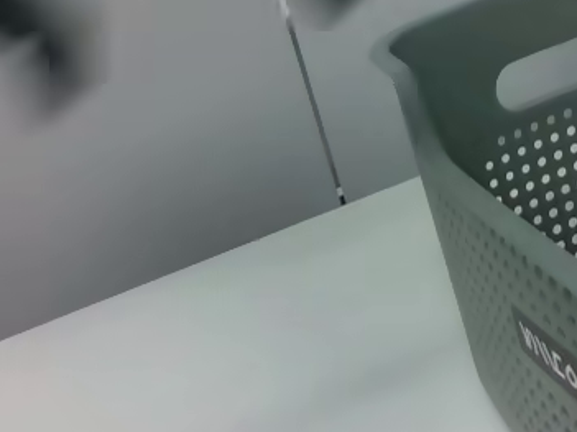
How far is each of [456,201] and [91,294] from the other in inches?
24.10

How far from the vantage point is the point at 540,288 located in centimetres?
34.1

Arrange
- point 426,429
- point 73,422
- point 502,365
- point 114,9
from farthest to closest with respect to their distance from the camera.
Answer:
1. point 114,9
2. point 73,422
3. point 426,429
4. point 502,365

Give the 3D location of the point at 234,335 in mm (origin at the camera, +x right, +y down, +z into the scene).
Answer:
(-36, 80, 666)

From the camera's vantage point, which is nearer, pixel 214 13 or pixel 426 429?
pixel 426 429

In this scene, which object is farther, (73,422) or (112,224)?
(112,224)

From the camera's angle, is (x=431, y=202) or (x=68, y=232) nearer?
(x=431, y=202)

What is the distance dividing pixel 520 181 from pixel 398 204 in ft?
0.818

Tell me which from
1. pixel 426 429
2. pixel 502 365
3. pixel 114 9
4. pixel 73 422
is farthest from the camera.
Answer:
pixel 114 9

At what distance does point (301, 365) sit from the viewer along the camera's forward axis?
0.607m

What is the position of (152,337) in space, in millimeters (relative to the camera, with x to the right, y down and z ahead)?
(-94, 84, 700)

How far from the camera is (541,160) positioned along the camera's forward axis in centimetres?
52.9

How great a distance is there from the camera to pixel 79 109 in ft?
2.840

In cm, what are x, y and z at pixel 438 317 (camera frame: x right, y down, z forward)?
(9.2, 6.3, 60.5)

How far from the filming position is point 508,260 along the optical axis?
1.196 feet

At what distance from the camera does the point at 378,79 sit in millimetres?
881

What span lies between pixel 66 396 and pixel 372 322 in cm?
20.5

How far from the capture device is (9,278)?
92.6cm

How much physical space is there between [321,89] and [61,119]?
22.2cm

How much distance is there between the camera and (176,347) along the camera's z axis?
2.221ft

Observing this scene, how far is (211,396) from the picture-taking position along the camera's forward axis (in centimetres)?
60.9

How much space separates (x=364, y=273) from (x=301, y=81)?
9.85 inches

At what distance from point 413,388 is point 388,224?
21.7 cm
